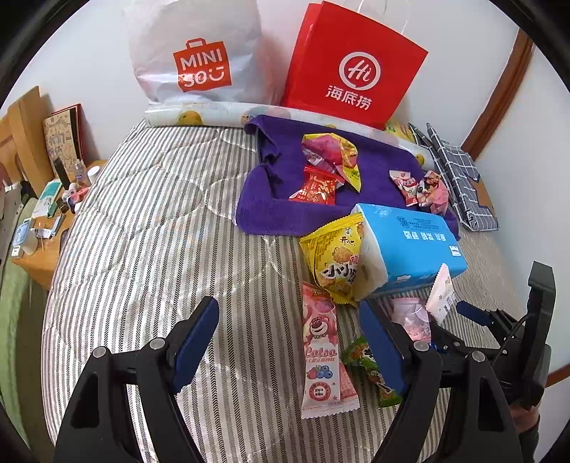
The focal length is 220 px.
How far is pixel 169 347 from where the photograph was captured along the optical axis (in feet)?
0.223

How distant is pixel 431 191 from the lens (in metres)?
0.298

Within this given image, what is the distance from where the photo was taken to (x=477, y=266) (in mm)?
315

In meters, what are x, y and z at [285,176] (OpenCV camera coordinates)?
(-0.005, -0.089, 0.286)

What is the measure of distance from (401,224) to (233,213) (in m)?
0.181

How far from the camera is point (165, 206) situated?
21.7cm

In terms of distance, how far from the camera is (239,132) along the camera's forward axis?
1.111 feet

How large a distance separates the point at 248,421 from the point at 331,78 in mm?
503

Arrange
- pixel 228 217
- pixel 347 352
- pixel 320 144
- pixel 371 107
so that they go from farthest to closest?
pixel 371 107
pixel 320 144
pixel 228 217
pixel 347 352

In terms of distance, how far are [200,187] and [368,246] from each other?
0.204m

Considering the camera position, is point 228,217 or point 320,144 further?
point 320,144

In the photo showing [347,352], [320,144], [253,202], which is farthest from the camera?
[320,144]

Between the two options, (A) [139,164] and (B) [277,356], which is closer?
(B) [277,356]

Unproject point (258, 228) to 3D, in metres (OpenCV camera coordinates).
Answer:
(-0.032, -0.015, 0.220)

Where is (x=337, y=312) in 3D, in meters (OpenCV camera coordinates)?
(0.046, 0.066, 0.198)

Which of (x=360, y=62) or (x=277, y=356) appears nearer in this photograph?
(x=277, y=356)

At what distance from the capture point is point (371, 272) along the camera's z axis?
0.620 feet

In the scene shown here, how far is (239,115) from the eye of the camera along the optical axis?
0.312 metres

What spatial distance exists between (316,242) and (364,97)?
0.353m

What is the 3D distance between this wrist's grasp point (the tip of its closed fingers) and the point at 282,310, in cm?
6.2

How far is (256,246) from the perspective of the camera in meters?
0.219

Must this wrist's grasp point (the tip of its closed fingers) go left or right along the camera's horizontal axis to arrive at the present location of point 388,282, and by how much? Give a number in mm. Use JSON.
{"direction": "right", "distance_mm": 84}

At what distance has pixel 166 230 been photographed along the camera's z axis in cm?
20.1

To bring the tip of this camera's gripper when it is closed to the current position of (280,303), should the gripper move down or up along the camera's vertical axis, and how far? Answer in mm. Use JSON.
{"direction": "down", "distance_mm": 20}

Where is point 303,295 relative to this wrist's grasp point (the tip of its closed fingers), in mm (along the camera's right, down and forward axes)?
(13, 12, 61)

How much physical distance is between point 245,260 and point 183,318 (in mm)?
81

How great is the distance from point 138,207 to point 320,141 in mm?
237
